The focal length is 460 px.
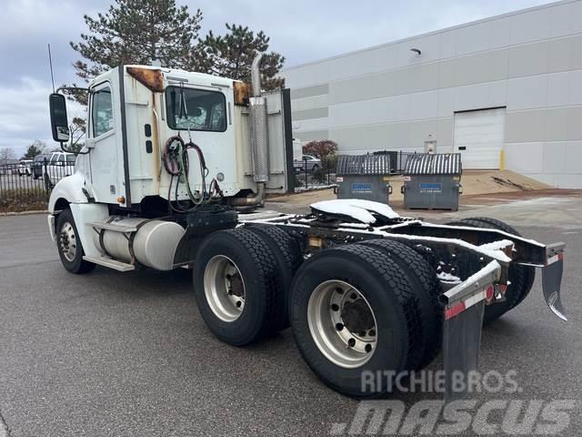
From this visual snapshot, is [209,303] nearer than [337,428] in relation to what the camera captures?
No

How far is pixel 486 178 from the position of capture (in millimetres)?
24656

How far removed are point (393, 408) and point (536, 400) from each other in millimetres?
986

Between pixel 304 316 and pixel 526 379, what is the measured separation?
170 centimetres

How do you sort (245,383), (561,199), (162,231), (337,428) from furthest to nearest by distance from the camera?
(561,199) > (162,231) > (245,383) > (337,428)

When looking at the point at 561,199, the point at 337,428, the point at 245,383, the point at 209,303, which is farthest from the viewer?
the point at 561,199

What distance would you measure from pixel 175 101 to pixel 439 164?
451 inches

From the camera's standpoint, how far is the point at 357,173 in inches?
624

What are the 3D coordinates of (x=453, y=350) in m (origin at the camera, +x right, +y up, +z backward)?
(0.92, -0.75, -2.57)

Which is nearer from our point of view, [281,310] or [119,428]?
[119,428]

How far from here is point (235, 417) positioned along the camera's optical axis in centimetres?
291

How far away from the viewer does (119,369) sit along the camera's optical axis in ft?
11.9

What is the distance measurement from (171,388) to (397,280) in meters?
1.81

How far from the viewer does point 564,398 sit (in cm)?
308

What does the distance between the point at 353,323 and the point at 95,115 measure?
4614 millimetres

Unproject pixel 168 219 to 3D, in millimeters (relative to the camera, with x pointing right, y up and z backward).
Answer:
(-1537, -17, -5738)

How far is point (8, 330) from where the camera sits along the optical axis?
4547 millimetres

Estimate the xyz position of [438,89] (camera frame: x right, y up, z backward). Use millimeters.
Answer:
(10407, 9062, -32156)

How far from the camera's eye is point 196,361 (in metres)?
3.74

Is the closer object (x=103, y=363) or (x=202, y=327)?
(x=103, y=363)

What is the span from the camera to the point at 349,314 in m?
3.17

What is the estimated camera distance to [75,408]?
3.05 m

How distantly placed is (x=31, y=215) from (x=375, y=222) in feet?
53.1
